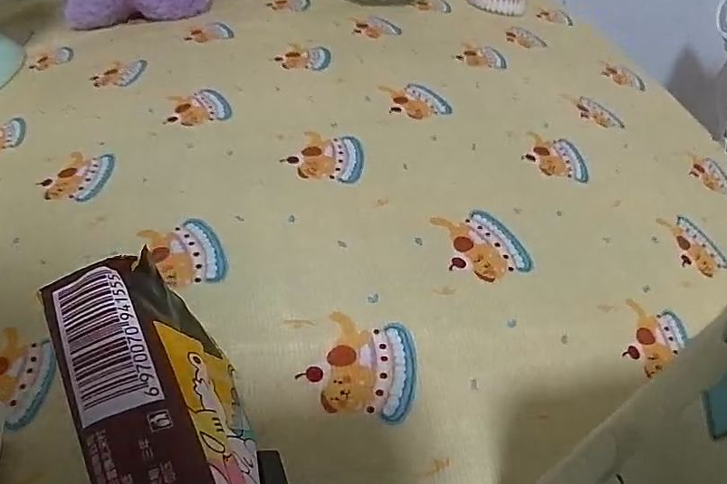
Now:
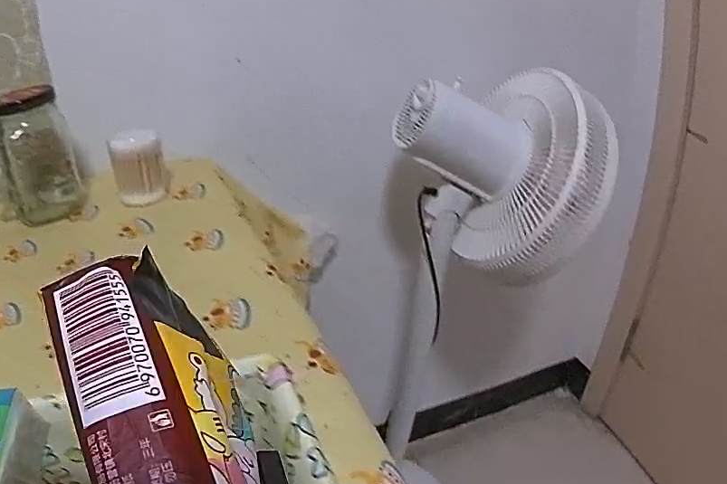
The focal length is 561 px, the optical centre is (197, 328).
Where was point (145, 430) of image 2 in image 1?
moved
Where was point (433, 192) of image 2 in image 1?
out of view
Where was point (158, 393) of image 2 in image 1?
moved
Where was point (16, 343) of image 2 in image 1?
[473, 141]
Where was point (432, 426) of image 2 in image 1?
hidden
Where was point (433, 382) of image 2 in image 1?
hidden
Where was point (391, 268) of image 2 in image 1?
hidden
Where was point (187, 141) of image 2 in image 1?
out of view
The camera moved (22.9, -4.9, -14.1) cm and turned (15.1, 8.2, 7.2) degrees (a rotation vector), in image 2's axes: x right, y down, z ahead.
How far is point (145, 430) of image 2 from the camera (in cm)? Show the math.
Same point in image 1: it moved, so can't triangulate
Depth ~ 8.7 cm
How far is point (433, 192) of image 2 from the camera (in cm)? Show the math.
Same point in image 1: out of view, so can't triangulate
Depth ~ 63.2 cm
